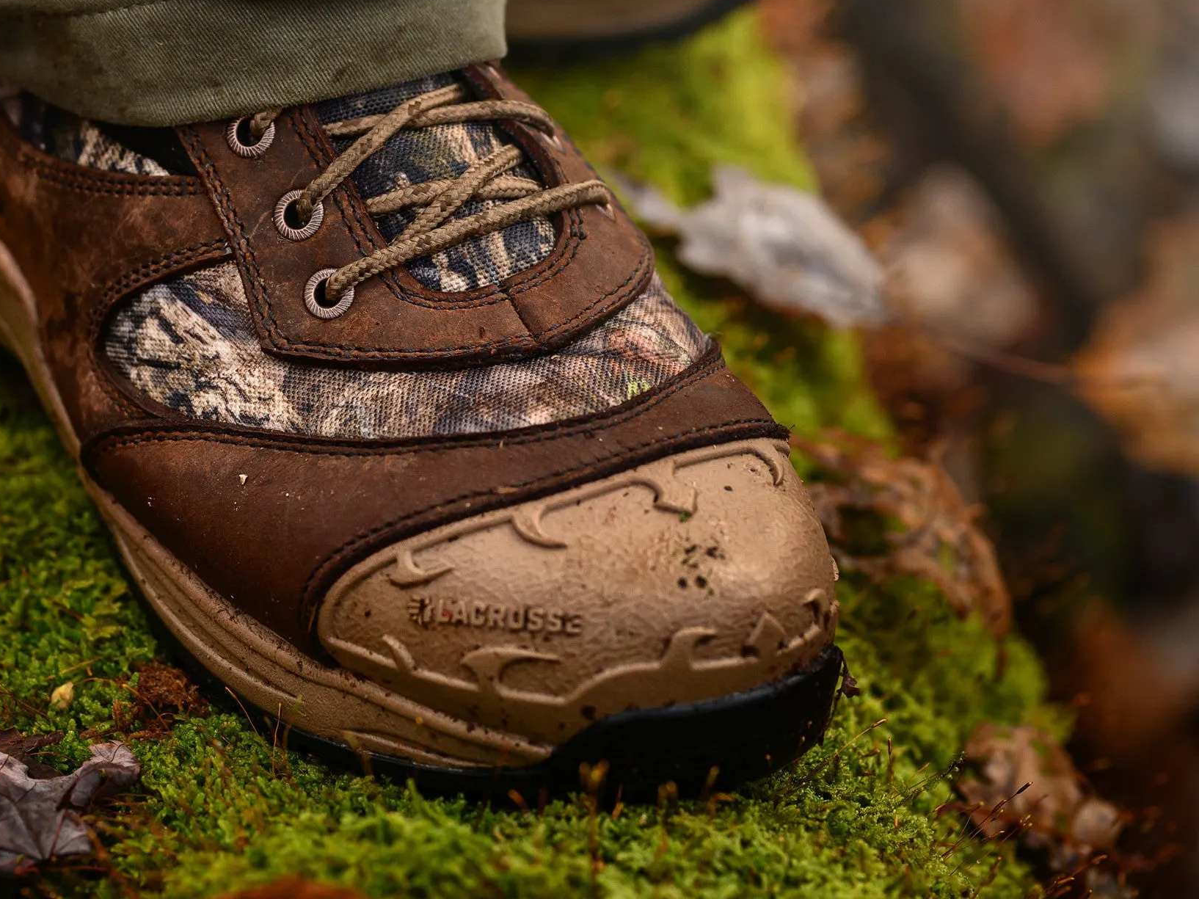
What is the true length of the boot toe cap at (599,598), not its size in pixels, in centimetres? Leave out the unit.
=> 9.7
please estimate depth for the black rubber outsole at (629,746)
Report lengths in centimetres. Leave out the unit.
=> 37.8
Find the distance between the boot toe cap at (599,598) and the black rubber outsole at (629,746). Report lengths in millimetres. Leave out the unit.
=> 30
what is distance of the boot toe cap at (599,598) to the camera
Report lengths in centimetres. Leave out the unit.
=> 37.3
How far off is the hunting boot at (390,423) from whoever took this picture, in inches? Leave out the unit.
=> 15.5
